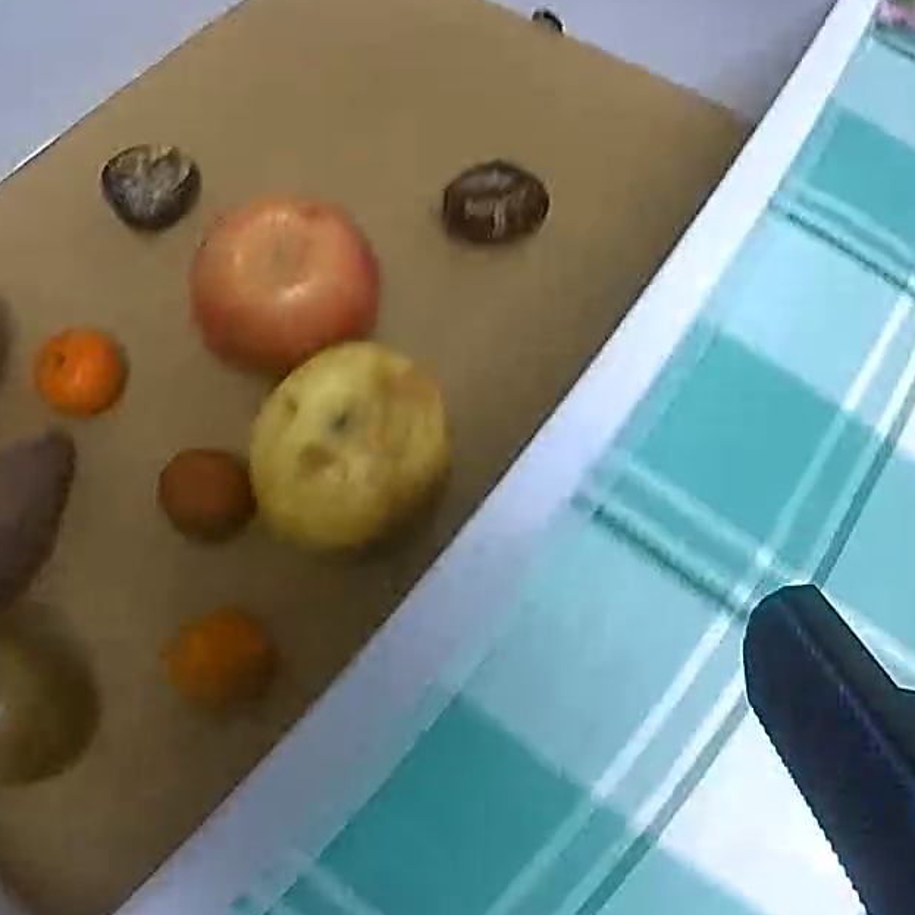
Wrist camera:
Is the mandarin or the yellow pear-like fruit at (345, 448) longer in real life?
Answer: the yellow pear-like fruit
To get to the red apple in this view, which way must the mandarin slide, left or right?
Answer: right
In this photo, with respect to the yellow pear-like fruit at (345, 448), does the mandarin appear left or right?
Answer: left
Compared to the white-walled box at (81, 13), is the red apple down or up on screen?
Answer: down
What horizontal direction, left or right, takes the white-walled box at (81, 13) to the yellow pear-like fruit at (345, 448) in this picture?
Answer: right
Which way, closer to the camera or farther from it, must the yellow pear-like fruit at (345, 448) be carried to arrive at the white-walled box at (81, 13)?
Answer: farther
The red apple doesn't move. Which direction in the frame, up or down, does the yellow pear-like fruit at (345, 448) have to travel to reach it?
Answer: up
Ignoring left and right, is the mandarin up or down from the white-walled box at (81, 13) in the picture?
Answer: down
